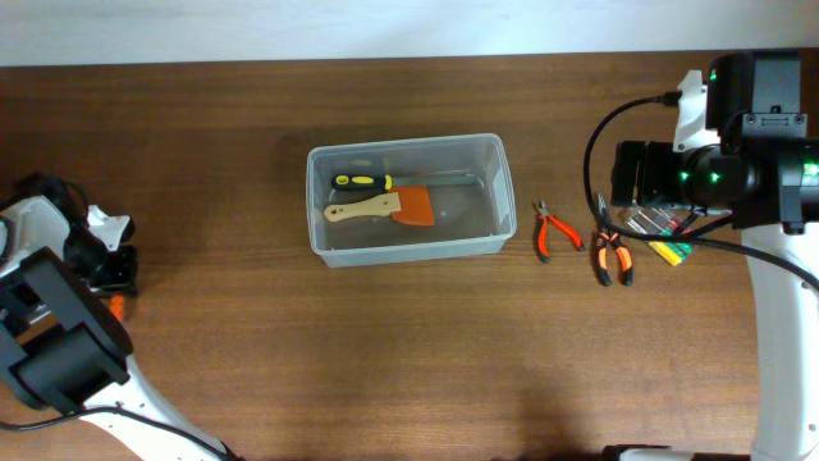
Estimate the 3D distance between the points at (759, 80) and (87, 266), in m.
0.800
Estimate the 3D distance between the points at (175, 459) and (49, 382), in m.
0.165
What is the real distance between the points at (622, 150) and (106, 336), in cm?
52.8
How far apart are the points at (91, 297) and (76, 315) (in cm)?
3.2
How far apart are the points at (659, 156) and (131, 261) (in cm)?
71.6
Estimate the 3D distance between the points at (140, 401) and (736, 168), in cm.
56.7
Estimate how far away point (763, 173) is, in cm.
40.8
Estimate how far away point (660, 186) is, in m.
0.581
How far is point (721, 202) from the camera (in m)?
0.496
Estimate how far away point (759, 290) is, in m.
0.430
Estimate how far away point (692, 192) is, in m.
0.536
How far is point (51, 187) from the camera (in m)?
0.704
